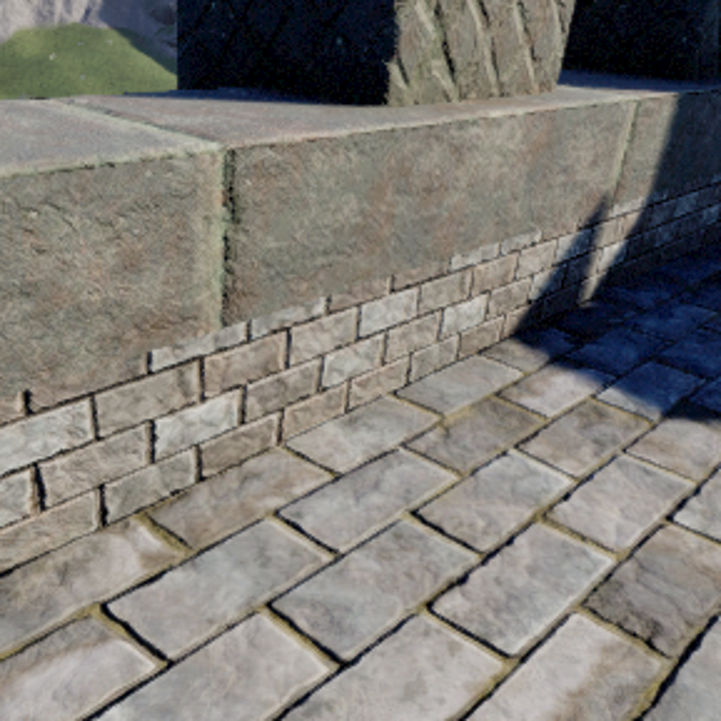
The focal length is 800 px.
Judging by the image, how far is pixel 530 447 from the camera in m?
3.02

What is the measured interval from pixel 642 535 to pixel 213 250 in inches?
63.2

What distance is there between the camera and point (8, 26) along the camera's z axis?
254ft

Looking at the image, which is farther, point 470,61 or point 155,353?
point 470,61

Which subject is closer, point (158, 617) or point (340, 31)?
point (158, 617)

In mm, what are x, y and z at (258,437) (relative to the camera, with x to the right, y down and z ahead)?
(-364, 272, 2712)

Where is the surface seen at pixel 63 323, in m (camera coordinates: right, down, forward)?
(-0.75, -0.09, 1.93)

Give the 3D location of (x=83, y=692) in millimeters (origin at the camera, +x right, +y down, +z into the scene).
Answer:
(-636, 760, 1713)

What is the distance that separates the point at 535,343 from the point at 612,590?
70.2 inches

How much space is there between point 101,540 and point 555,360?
2349 millimetres

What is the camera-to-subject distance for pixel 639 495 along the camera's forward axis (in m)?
2.80

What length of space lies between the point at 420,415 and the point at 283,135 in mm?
1236

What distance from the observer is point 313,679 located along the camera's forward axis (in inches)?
73.3

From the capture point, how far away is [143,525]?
2.31 metres

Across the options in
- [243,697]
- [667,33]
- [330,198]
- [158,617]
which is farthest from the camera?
[667,33]

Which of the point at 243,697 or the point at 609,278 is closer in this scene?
the point at 243,697

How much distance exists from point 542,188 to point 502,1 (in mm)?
777

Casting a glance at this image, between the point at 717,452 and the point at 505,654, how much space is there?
153cm

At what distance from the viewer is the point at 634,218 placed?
4.71 m

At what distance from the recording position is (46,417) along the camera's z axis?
198 centimetres

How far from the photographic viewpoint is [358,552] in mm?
2291

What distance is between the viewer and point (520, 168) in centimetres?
347

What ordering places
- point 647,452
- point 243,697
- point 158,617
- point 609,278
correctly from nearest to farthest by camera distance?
point 243,697
point 158,617
point 647,452
point 609,278
